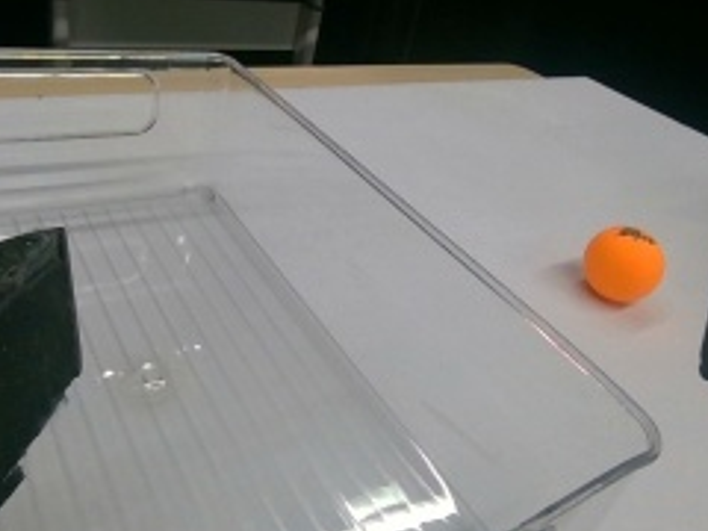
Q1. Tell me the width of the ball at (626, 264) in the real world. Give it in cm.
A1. 4.3

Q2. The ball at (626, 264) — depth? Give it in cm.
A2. 32.7

